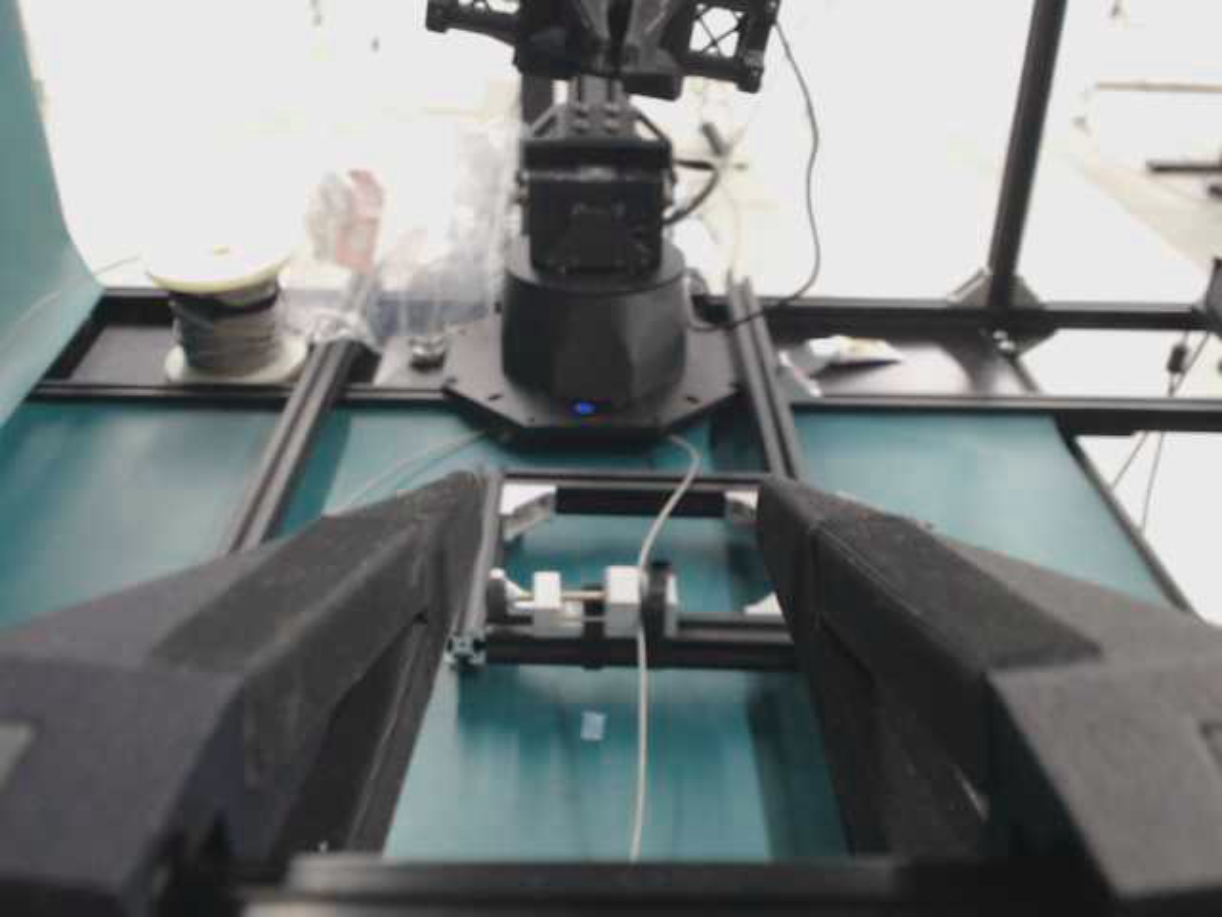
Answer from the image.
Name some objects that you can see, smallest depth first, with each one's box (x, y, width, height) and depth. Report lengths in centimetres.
white cable connector: [517, 571, 67, 67], 54.3 cm
white cable connector: [603, 565, 39, 73], 54.8 cm
black metal frame: [454, 470, 340, 201], 55.1 cm
wire spool: [145, 245, 162, 139], 81.3 cm
small white packet: [783, 336, 120, 42], 89.2 cm
clear plastic bag: [283, 118, 234, 234], 89.2 cm

